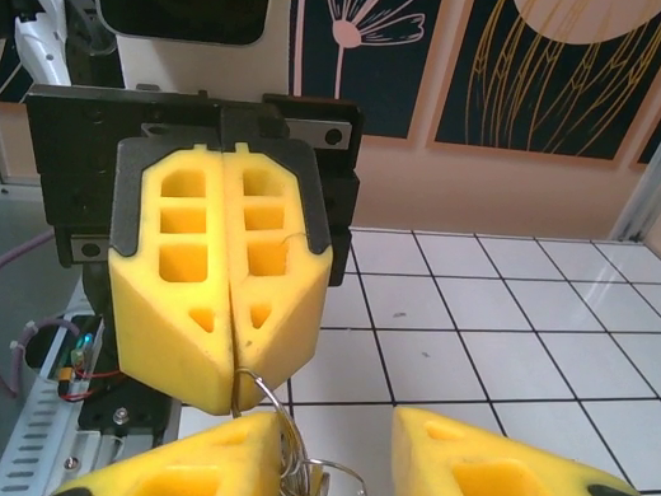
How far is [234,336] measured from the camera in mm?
103

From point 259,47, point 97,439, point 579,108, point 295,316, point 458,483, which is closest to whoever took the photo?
point 458,483

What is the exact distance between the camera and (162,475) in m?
0.070

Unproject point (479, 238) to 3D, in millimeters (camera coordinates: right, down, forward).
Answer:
(225, -14, 759)

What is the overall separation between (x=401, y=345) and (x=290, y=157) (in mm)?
441

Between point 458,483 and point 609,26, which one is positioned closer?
point 458,483

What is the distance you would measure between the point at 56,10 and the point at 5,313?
329 mm

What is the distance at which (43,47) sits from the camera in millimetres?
403

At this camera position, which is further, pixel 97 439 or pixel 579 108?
pixel 579 108

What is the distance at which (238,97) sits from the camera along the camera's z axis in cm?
16.3

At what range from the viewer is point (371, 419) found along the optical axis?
1.521ft

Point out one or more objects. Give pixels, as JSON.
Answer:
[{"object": "ring", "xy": [265, 396]}]

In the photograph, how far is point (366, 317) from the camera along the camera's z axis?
576mm

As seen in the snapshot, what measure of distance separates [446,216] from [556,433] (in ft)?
1.338

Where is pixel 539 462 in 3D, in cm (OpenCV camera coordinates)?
(2.9, 2.9, 6.9)

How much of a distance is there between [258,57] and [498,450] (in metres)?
0.129

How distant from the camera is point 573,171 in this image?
2.663 feet

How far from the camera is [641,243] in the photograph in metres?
0.823
